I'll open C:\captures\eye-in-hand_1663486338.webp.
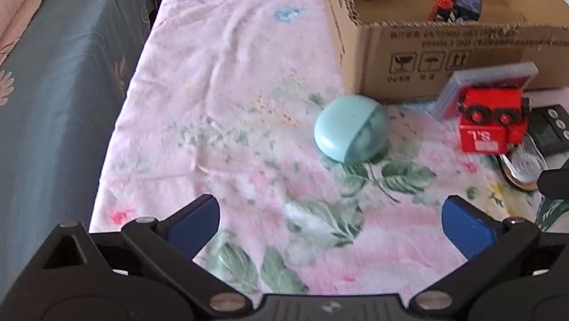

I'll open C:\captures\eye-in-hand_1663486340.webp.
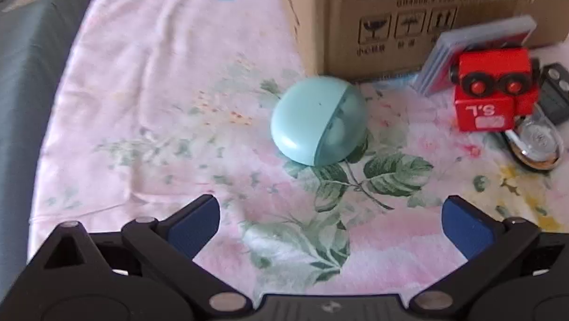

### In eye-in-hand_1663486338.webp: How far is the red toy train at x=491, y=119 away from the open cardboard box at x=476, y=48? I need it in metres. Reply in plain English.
The red toy train at x=491, y=119 and the open cardboard box at x=476, y=48 are 0.065m apart.

